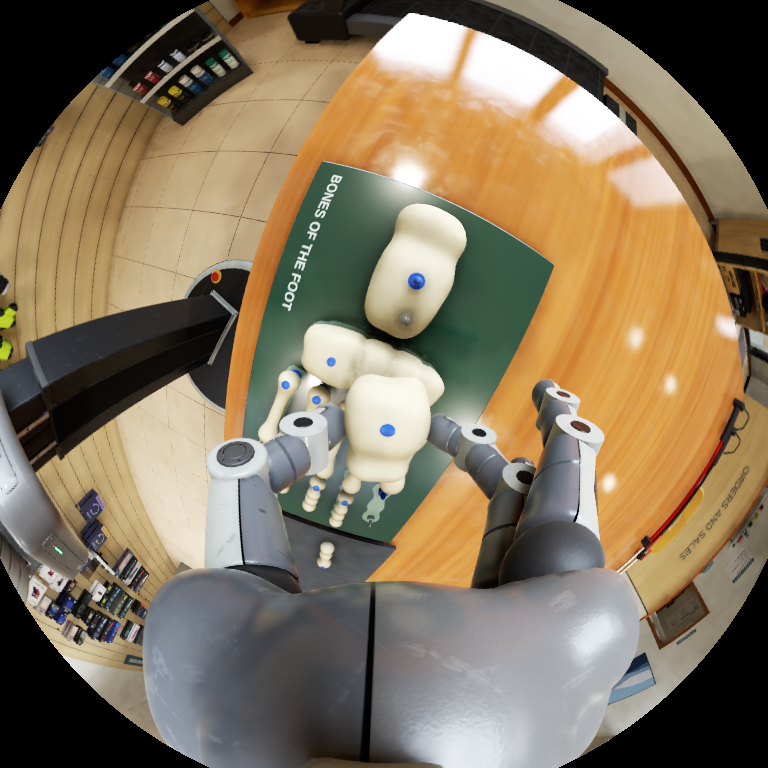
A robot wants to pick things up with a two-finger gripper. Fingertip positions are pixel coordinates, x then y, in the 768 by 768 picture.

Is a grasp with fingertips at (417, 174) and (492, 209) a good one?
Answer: No

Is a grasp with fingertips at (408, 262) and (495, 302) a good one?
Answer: No

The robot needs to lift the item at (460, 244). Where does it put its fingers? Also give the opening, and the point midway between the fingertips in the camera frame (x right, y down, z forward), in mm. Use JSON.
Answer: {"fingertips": [[367, 253], [463, 293]], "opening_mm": 80, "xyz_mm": [25, -85, 179]}

